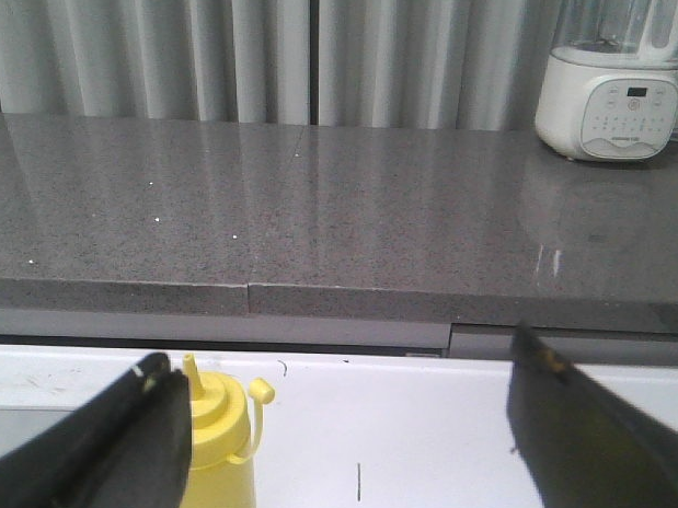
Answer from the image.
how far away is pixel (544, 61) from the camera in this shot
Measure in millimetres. 1102
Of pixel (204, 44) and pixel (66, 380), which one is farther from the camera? pixel (204, 44)
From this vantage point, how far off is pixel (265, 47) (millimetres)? 1111
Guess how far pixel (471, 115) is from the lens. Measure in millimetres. 1176
